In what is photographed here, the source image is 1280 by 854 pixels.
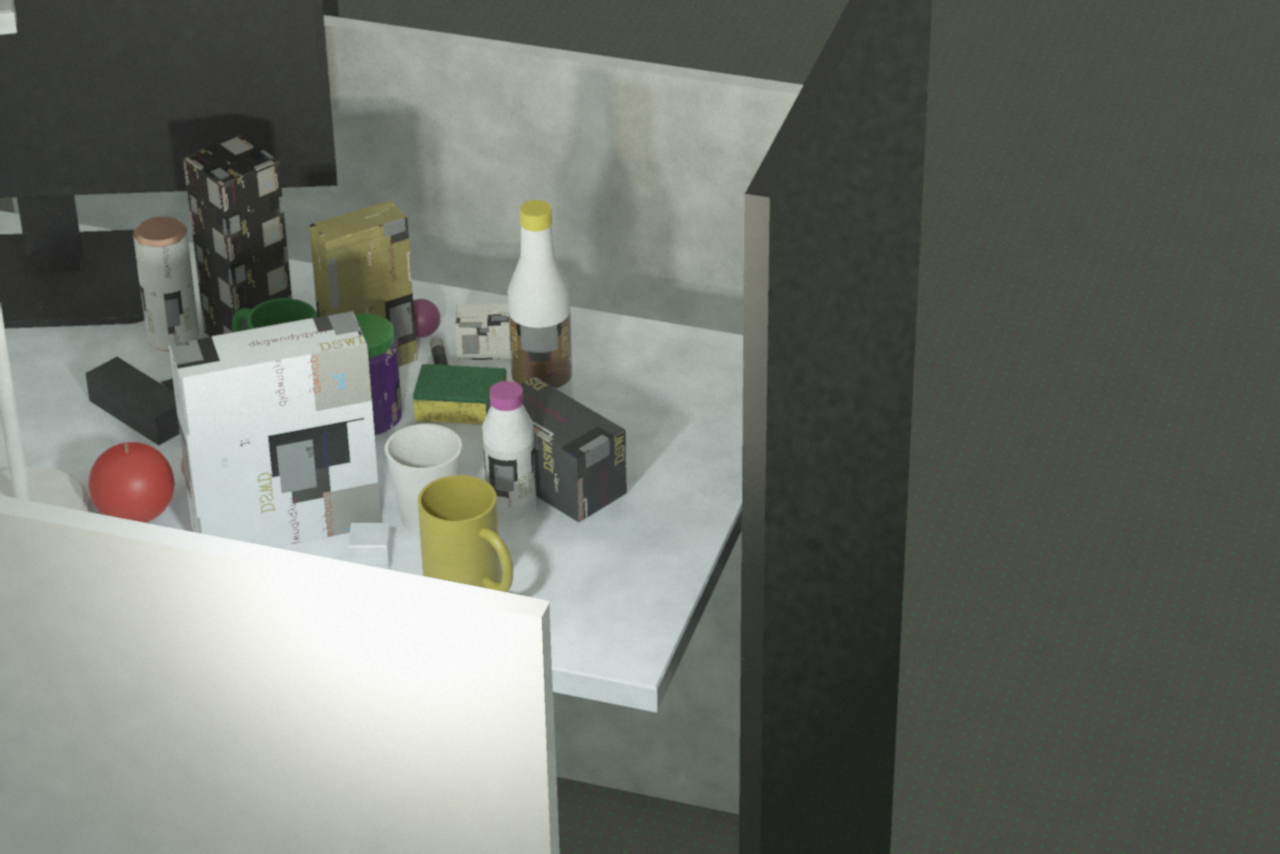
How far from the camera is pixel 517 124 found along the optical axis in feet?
10.803

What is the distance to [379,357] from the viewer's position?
2.946 m

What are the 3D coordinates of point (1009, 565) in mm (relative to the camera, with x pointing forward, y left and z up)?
(4174, -503, -188)

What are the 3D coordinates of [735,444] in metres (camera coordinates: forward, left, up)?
(2.978, -0.093, -0.017)

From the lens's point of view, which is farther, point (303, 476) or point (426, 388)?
point (426, 388)

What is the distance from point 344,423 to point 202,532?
16.8 centimetres

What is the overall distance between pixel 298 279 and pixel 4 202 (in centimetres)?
187.1

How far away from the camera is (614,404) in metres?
3.034

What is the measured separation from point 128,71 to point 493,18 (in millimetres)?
2400

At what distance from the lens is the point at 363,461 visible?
2830 mm

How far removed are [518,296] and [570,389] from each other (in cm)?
12.6

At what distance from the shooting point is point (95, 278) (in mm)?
3211

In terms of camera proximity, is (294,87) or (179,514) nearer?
(179,514)

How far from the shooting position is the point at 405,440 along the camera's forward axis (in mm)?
2868

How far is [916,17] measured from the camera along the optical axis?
279.4 centimetres

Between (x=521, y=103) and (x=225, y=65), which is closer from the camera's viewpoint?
(x=225, y=65)

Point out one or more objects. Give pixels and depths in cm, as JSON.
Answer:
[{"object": "cube", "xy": [370, 545], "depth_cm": 280.1}, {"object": "cup", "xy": [420, 464], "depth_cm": 288.6}]

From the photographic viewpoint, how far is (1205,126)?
5.102 metres
